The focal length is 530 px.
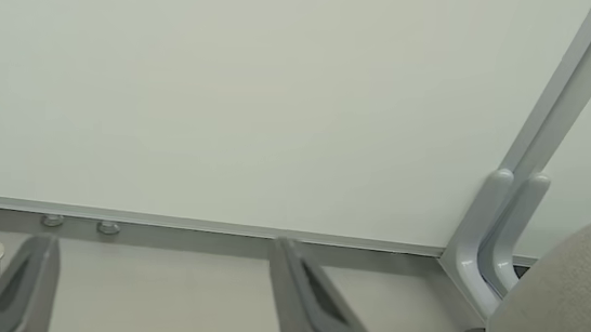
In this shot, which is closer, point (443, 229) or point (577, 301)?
point (577, 301)

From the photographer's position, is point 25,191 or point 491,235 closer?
point 25,191

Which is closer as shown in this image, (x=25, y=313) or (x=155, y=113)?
(x=25, y=313)

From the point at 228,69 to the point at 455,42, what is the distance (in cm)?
31.2

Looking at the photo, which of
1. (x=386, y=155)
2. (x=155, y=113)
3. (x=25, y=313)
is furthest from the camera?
(x=386, y=155)

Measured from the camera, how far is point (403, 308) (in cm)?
95.8

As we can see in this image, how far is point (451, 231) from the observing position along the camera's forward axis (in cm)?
100.5

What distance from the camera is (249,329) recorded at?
0.80 meters

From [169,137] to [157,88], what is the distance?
78mm

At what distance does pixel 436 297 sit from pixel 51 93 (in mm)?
749

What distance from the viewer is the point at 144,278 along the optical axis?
2.722 ft

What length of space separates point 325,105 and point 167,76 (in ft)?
0.77

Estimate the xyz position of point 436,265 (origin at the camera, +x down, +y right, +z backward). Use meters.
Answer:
(0.198, 0.271, -1.113)

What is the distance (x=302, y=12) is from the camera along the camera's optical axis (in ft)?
2.49

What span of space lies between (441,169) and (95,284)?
1.910 ft

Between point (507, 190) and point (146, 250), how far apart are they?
1.973ft

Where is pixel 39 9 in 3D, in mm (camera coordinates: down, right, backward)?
(-209, -326, -661)

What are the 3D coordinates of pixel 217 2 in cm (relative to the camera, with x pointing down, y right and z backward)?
(-21.1, -10.4, -72.2)

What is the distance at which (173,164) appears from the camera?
813 millimetres

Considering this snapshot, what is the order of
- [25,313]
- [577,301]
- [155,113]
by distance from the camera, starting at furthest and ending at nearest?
1. [155,113]
2. [577,301]
3. [25,313]

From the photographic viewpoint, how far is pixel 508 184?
961 millimetres

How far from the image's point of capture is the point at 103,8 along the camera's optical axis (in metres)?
0.68

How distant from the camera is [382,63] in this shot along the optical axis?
82.2cm
